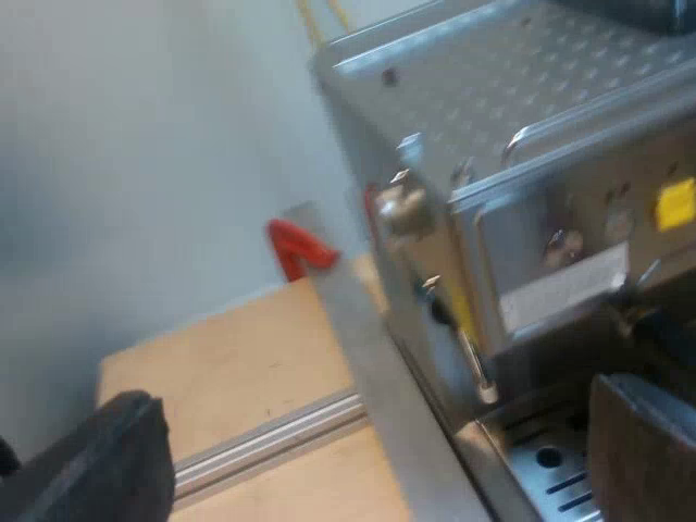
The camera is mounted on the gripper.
Now determine: the surface at <610, 183> or the surface at <257, 25>, which is farther from the camera?
Answer: I think the surface at <257, 25>.
What's farther from the viewpoint: the surface at <20, 160> or the surface at <646, 270>?
Answer: The surface at <20, 160>, by depth.
please estimate depth for the surface at <555, 361>
Answer: The camera is 20 inches from the surface at <555, 361>.
Depth to the surface at <158, 313>, please.
Answer: 34 inches, roughly.
The surface at <442, 475> is how far from the camera?
Answer: The surface at <442, 475> sits about 20 inches away.
Straight-line distance, the surface at <442, 475> to the surface at <158, 313>?
Answer: I'd say 20 inches.
